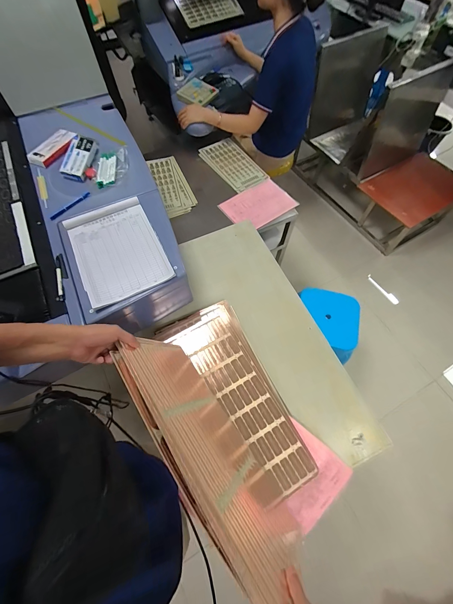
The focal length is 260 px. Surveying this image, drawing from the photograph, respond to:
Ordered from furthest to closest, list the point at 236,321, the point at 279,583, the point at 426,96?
the point at 426,96 > the point at 236,321 > the point at 279,583

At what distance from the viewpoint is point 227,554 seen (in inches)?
14.27

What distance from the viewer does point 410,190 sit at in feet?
5.902

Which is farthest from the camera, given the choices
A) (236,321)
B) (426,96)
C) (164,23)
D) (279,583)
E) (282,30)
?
(426,96)

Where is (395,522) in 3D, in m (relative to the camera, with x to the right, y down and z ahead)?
(1.012, 1.323, 1.555)

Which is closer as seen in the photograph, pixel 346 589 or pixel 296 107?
pixel 346 589

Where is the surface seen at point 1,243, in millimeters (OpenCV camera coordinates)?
(-609, -157, 714)

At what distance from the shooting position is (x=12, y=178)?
842 millimetres

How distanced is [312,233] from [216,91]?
125.0 cm

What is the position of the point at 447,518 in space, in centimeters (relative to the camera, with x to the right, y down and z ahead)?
(121.2, 119.0, 142.3)

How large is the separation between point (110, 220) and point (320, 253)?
1.760 m

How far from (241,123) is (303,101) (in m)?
0.389

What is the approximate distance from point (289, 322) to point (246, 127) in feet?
3.500

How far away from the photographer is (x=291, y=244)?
2.233 metres

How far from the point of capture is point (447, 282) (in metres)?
2.161

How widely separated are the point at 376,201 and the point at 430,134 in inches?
37.19

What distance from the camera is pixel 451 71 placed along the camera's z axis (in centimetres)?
151.5

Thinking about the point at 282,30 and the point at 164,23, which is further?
the point at 164,23

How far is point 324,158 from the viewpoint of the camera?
2.288 metres

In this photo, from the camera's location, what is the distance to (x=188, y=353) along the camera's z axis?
2.560 feet

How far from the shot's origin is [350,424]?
2.384ft

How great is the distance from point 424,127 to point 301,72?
1.192m

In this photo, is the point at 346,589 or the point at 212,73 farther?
the point at 212,73
